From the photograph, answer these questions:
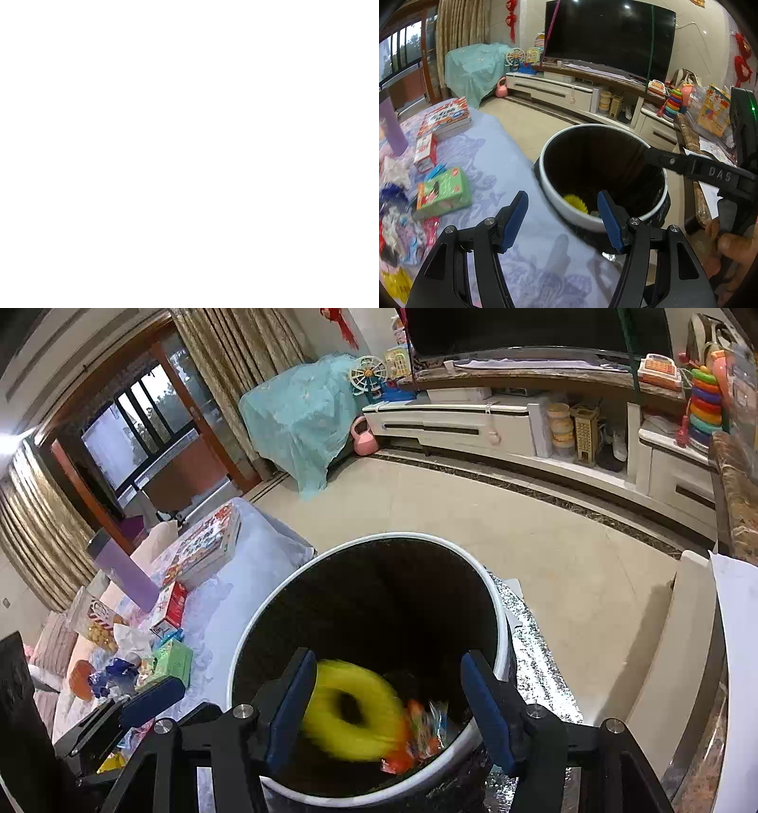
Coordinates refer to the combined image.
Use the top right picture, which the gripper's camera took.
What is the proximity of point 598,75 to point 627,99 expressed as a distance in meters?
0.338

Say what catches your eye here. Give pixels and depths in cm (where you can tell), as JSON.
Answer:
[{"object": "purple cup", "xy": [393, 127]}, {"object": "yellow ring", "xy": [575, 203]}, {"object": "marble-topped side table", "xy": [693, 189]}, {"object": "green box", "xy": [443, 192], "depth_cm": 13.9}, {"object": "white TV stand", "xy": [558, 92], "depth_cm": 124.1}, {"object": "cloth-covered table", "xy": [502, 165], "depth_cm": 21.1}]

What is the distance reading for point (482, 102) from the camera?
5.202 feet

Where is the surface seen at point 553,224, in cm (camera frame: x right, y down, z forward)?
(-0.9, 7.8, 15.2)

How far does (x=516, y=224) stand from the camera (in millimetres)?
85

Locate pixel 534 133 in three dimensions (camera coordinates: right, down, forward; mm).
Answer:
(-218, -183, 1152)

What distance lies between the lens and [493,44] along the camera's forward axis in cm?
146.2

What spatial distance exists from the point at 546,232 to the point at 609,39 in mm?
1316

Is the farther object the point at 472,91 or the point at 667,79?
the point at 472,91

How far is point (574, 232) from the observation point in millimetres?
151

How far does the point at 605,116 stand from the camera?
1.147 metres

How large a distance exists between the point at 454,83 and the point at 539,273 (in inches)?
85.66

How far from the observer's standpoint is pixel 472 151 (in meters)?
0.238

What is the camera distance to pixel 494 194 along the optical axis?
0.575 ft

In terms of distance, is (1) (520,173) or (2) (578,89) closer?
(1) (520,173)

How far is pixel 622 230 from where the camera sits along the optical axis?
69 millimetres

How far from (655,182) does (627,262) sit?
0.196 metres

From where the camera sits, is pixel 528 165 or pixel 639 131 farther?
pixel 639 131
